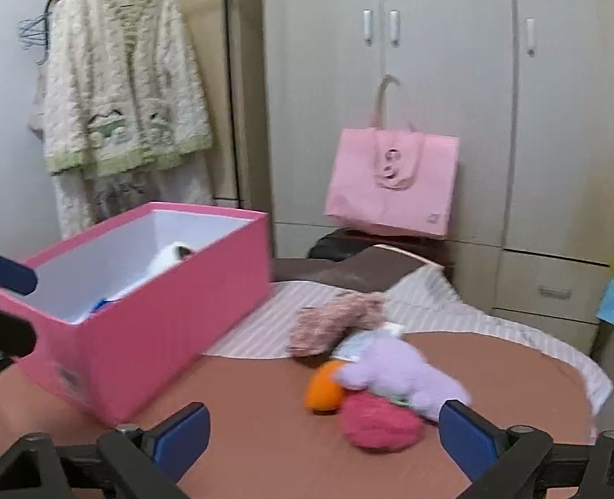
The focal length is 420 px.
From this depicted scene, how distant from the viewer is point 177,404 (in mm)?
353

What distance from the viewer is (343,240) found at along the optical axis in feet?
3.624

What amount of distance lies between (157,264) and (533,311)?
1058 mm

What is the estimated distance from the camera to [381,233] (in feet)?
3.521

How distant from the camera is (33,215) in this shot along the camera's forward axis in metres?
1.515

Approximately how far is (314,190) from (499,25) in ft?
2.334

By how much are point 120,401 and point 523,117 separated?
1.062 metres

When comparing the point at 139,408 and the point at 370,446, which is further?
the point at 139,408

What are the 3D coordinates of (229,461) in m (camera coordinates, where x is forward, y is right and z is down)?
(0.291, -0.061, 0.160)

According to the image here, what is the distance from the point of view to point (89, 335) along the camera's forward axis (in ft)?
0.945

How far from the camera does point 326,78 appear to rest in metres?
1.120

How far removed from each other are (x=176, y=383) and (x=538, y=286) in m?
1.054

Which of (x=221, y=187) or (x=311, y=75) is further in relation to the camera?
(x=221, y=187)

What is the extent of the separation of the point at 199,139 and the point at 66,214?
0.482m

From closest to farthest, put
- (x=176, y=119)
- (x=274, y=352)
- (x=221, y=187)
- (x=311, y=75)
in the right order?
(x=274, y=352)
(x=311, y=75)
(x=176, y=119)
(x=221, y=187)

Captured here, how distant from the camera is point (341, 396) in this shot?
1.083 feet

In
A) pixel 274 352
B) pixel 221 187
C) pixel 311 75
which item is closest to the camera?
pixel 274 352

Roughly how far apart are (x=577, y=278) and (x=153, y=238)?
3.540 ft

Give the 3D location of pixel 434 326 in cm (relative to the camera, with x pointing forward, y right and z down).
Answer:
(46.5, 14.6, 8.6)

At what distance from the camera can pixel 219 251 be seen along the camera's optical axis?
43.1 cm

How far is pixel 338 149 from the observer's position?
118.2 cm

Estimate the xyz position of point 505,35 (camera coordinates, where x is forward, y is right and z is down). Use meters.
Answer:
(0.895, 0.487, -0.565)
